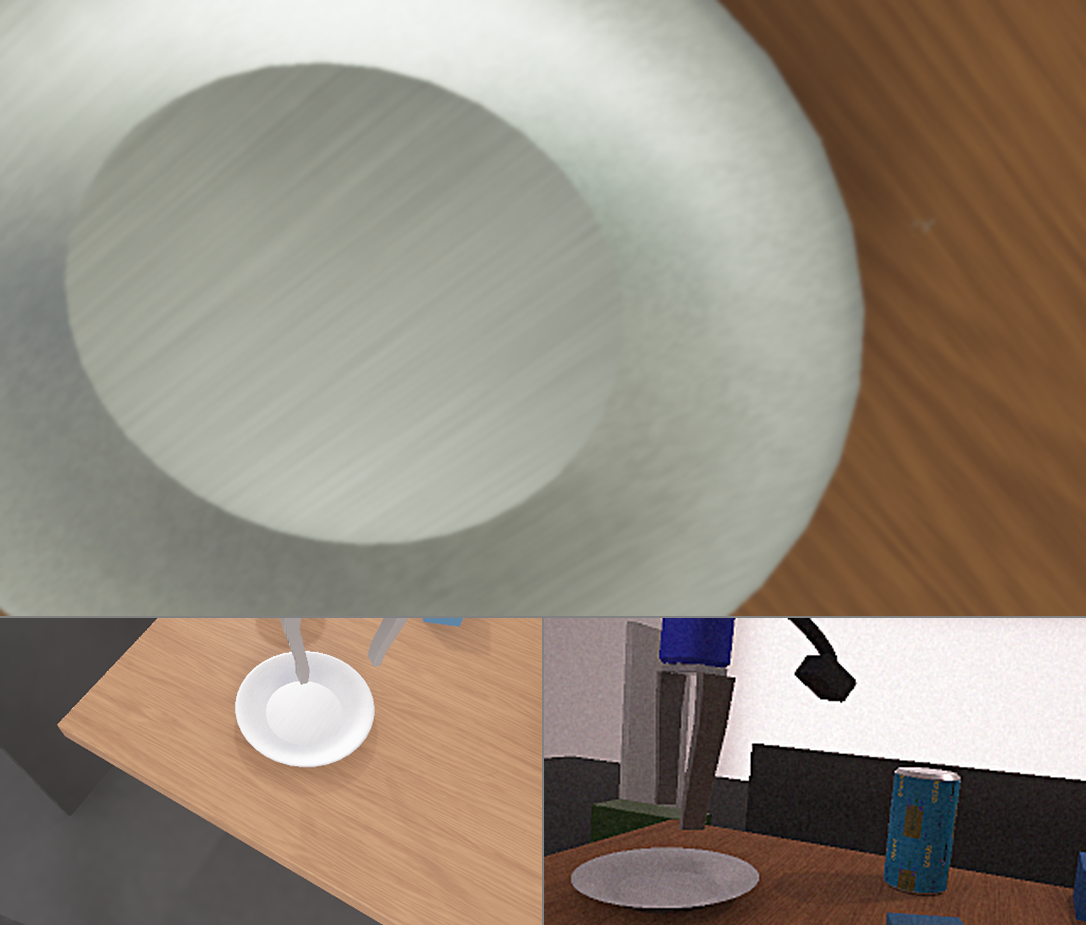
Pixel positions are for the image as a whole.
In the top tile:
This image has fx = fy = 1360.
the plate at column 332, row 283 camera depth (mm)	214
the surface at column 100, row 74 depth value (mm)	193
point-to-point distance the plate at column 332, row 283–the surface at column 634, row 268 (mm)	47
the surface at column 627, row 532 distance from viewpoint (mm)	230
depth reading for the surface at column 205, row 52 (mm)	193
